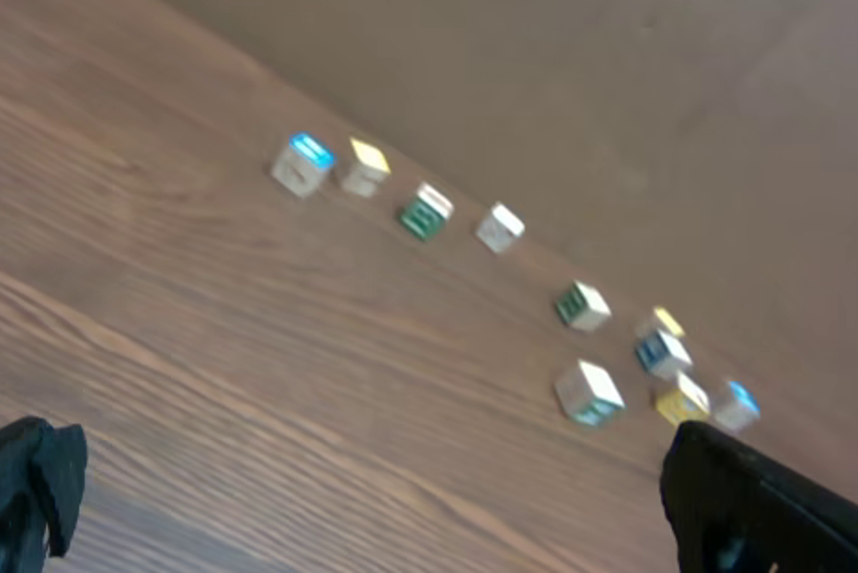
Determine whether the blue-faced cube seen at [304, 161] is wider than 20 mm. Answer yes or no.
yes
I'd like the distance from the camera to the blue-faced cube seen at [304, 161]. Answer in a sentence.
Its depth is about 430 mm.
